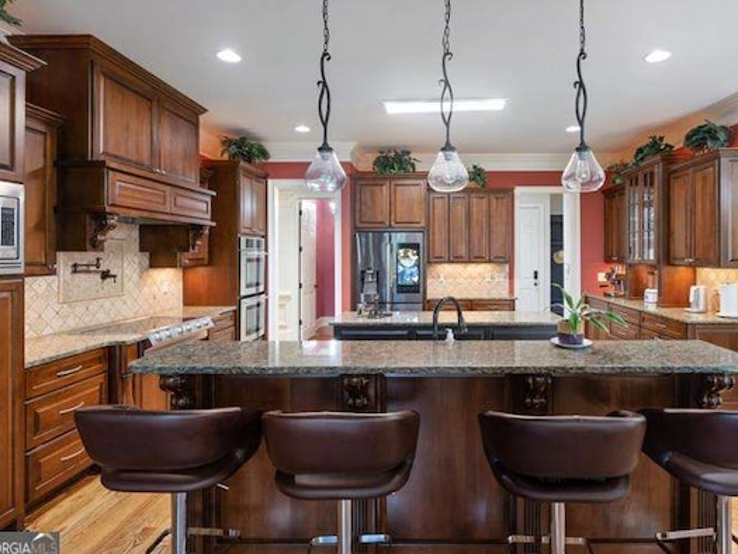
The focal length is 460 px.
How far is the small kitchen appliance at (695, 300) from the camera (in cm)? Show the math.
Endpoints: (696, 284), (696, 312)
Physical span ≈ 27.7 cm
Span in the image = 312 - 284 = 28 px
Distance from the camera = focal length × physical span / span in the image = 460 × 27.7 / 28 = 455.1 cm
